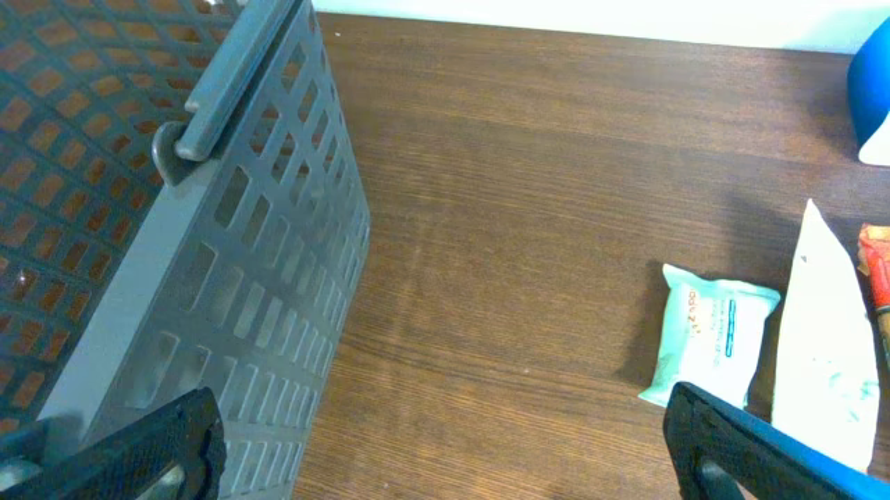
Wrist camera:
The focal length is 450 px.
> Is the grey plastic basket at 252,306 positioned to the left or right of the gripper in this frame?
Going by the photo, left.
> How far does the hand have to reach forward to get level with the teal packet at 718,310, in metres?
0.214 metres along the approach axis.
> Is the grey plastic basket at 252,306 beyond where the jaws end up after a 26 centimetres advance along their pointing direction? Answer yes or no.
no
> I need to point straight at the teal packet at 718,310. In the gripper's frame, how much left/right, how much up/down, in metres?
It's 0.205 metres right and 0.117 metres down in the gripper's frame.
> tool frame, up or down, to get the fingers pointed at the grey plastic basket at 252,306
Move down.
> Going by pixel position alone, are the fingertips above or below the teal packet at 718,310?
In the photo, the fingertips are below the teal packet at 718,310.
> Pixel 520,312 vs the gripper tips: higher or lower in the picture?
Pixel 520,312 is higher in the picture.
